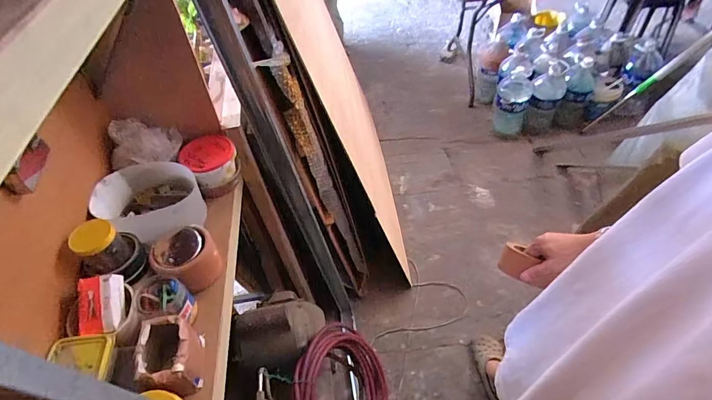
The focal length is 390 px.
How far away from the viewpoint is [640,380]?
273 mm

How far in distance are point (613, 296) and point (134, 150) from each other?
763mm

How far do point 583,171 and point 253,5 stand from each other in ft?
5.67

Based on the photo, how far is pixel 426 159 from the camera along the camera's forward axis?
2.10 meters

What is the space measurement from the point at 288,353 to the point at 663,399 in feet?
2.86

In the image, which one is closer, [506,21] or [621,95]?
[621,95]

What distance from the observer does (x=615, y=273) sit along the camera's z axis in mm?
369

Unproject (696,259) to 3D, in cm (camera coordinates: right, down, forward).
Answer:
(22.0, 3.8, 24.9)

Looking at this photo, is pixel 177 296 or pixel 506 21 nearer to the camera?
pixel 177 296

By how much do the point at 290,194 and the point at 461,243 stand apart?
95.1cm

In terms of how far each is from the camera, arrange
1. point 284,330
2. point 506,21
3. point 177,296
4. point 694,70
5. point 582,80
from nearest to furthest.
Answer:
point 177,296, point 284,330, point 694,70, point 582,80, point 506,21

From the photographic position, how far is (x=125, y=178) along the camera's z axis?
73.1 cm

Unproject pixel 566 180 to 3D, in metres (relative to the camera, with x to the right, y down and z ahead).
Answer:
(1.000, -0.091, 1.837)

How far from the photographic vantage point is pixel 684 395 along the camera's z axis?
23.0 centimetres

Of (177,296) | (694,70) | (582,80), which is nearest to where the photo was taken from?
(177,296)

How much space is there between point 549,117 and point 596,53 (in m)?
0.47

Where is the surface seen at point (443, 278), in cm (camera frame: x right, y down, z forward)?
(35.6, 31.9, 157.1)

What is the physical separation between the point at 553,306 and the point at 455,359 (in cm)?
98.8

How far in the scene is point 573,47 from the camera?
83.64 inches

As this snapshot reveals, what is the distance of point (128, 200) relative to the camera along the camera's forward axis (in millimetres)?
750

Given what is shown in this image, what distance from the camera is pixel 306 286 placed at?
1271 millimetres

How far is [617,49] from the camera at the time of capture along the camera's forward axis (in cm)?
212.7

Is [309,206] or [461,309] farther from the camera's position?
[461,309]
